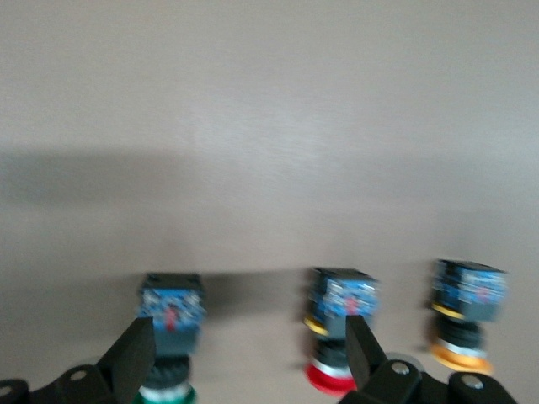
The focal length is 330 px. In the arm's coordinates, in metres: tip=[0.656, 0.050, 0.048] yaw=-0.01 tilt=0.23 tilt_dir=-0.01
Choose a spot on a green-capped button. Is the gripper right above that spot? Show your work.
Green-capped button: at (171, 332)
Going straight down, the gripper lands at: (236, 285)
Gap right in the image ≈ -0.040 m
Gap up in the image ≈ -0.011 m
Image right, in the arm's axes = (cos(yaw), sin(yaw)) = (cos(-0.01), sin(-0.01)) = (1.000, -0.010)
Image up, in the arm's axes = (-sin(yaw), cos(yaw)) = (0.010, 1.000)
Move = gap right × image right + gap up × image up = -0.040 × (1.000, -0.010) + (-0.011) × (0.010, 1.000) = (-0.040, -0.011) m
New position = tip + move = (0.656, 0.050) + (-0.040, -0.011) = (0.616, 0.039) m
Length of the move = √((-0.040)² + (-0.011)²) = 0.041 m
Lined up (within 0.02 m)? 0.041 ≥ 0.02, so no
